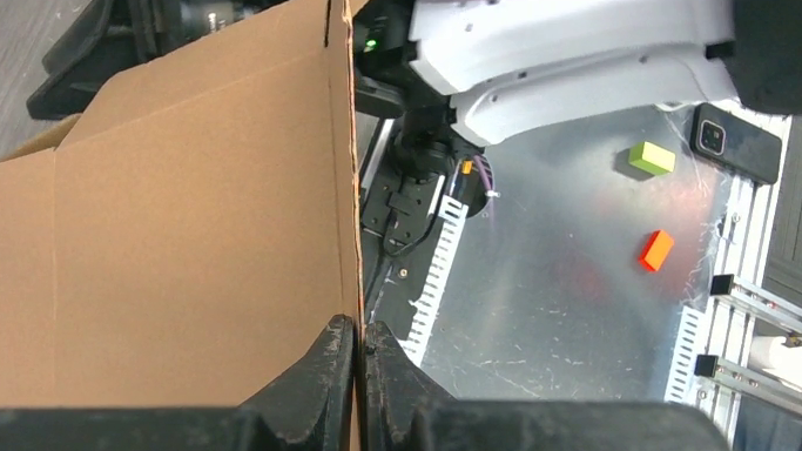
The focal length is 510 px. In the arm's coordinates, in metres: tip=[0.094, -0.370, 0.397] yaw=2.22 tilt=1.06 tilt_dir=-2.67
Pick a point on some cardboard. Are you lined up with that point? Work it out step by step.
Cardboard: at (176, 261)
Where the gripper would land if lowered straight down: (251, 344)
Error right in the image ≈ -0.055 m
Error up in the image ≈ 0.029 m
Image right, in the arm's axes = (cos(yaw), sin(yaw)) = (cos(2.22), sin(2.22)) = (-0.605, 0.797)
Image up, in the arm's axes = (-sin(yaw), cos(yaw)) = (-0.797, -0.605)
Move = error right × image right + error up × image up = -0.055 × (-0.605, 0.797) + 0.029 × (-0.797, -0.605) = (0.010, -0.061) m
New position = tip + move = (0.094, -0.370) + (0.010, -0.061) = (0.104, -0.431) m
Length of the move = √(0.010² + (-0.061)²) = 0.062 m
Lined up (within 0.02 m)? 0.062 ≥ 0.02, so no
